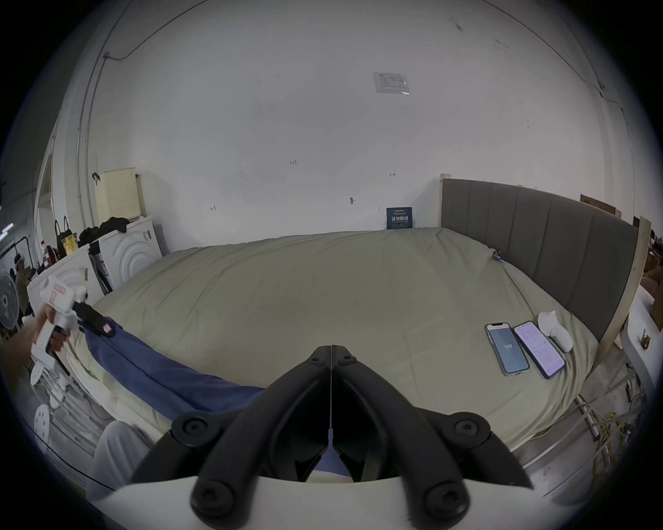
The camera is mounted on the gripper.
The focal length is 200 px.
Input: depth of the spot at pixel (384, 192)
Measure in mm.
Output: Depth: 1169 millimetres.
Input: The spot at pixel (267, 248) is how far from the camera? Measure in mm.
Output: Its depth is about 1020 millimetres.
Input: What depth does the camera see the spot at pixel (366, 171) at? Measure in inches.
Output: I'd say 44.2 inches.
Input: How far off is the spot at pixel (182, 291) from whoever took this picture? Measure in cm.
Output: Roughly 63.2 centimetres from the viewpoint.
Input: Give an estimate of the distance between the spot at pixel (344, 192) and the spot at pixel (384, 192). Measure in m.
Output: About 0.255 metres apart.
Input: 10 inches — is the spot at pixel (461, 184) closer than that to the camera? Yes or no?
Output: No.
